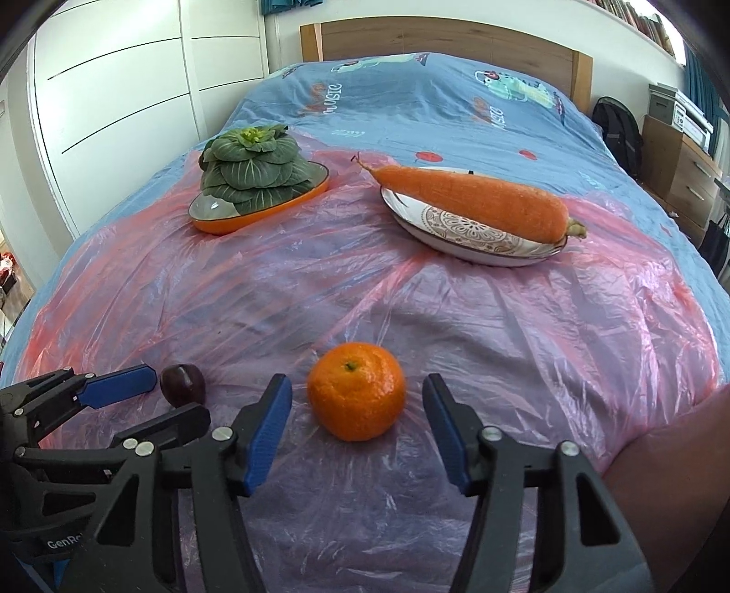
Looking at this photo's reflection in a mirror, which side of the picture is the plum at (x=182, y=384) on, left or right?
=> Right
Gust hitting the plum at (x=182, y=384) on its centre-facing side: would it move right or left in the photo?
=> Left
Suppose the large carrot at (x=474, y=203) and the orange mandarin at (x=357, y=397) trade spots. Would the large carrot at (x=474, y=203) then be the one farther left in the image?
=> Yes
Cutting a taut straight cable from the camera to each object, which object, the large carrot at (x=474, y=203) or the orange mandarin at (x=357, y=397), gets the longer cable?
=> The large carrot
Is the large carrot at (x=474, y=203)'s center x pixel coordinate less than the orange mandarin at (x=357, y=397)'s?
=> No
